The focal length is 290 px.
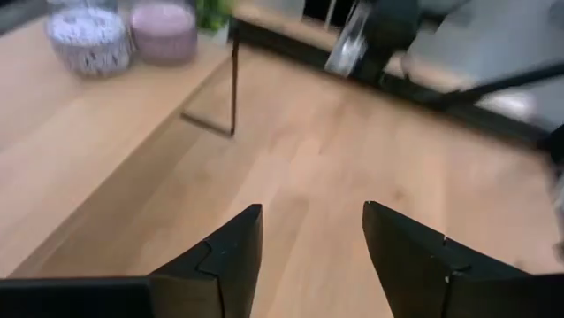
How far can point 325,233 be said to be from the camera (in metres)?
0.37

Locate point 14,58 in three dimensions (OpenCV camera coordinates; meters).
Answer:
(-0.252, -0.094, 0.271)

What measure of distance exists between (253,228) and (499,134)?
62.2 centimetres

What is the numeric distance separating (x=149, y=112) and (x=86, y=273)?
0.19 m

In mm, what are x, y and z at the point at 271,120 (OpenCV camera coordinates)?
(-17, -63, 479)

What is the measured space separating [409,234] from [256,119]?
416 millimetres

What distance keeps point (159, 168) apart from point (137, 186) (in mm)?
37

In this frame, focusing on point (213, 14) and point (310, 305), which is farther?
point (213, 14)

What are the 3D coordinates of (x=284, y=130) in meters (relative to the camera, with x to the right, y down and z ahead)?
(0.004, -0.046, 0.469)

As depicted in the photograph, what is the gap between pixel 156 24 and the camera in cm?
26.8

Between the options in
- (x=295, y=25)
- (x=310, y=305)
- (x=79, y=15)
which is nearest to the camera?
(x=79, y=15)

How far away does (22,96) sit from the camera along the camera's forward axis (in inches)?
9.66

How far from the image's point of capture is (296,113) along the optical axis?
0.50 m

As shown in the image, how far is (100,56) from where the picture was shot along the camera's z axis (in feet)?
0.82

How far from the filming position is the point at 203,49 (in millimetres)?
323

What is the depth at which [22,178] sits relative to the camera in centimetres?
20.0

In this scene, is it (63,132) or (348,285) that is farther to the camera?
(348,285)

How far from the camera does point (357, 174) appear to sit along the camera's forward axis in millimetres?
434

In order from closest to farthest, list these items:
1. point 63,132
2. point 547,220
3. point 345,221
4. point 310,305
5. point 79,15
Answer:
point 63,132, point 79,15, point 310,305, point 345,221, point 547,220

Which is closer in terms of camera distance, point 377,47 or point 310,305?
point 310,305

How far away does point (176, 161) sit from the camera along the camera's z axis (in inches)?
15.87

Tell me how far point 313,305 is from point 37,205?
0.27 m

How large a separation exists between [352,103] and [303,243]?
296 millimetres
